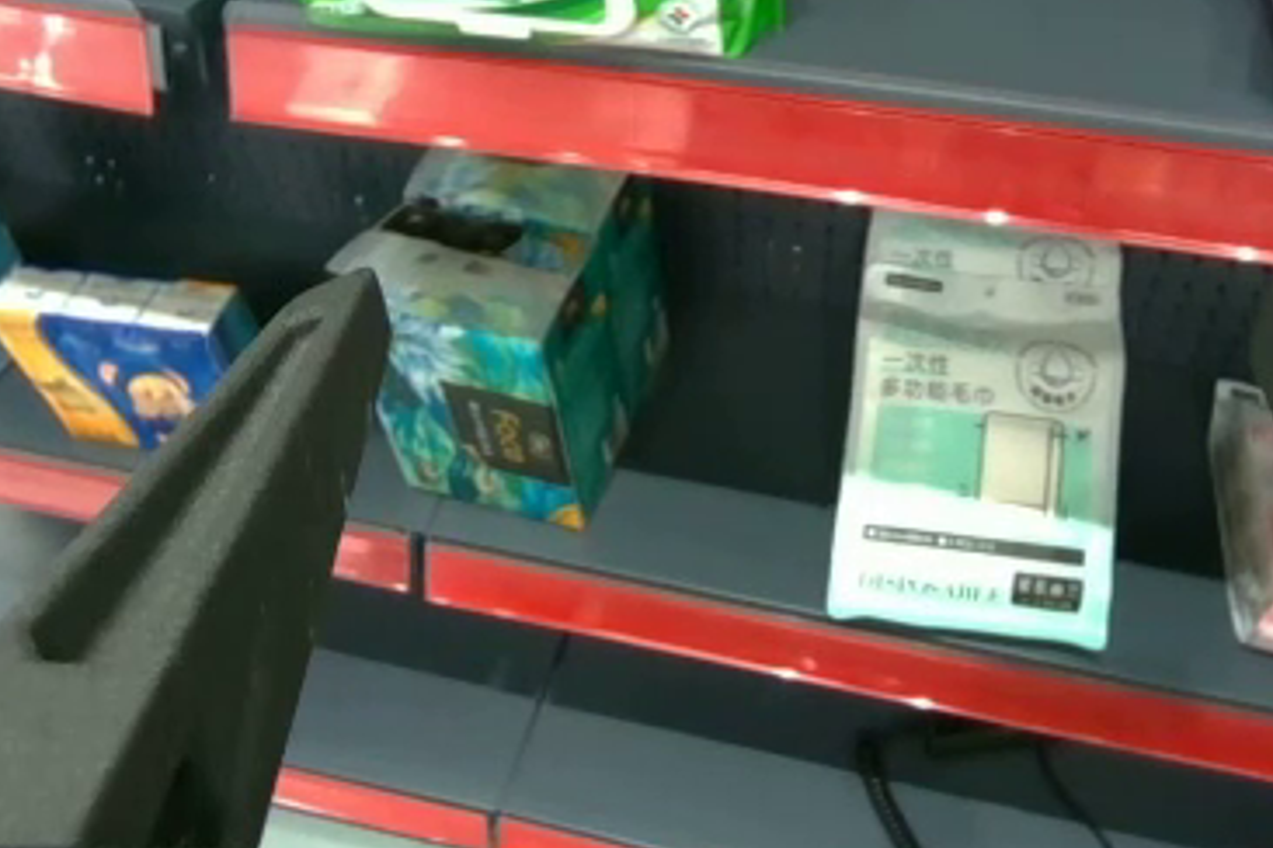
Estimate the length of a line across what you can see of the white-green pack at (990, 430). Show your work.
True span ≈ 16.4 cm
Edges: (855, 415), (1118, 445)
Span in pixels = √((1118 − 855)² + (445 − 415)²) = 265 px
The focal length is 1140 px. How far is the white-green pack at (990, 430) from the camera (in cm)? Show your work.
Distance = focal length × true span ÷ span in pixels = 1140 × 16.4 ÷ 265 = 70.6 cm
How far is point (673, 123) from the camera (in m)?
0.448
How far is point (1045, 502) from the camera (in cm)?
70.4
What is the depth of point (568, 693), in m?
1.013
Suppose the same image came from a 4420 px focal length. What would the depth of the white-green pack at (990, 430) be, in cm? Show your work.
Distance = focal length × true span ÷ span in pixels = 4420 × 16.4 ÷ 265 = 273.5 cm
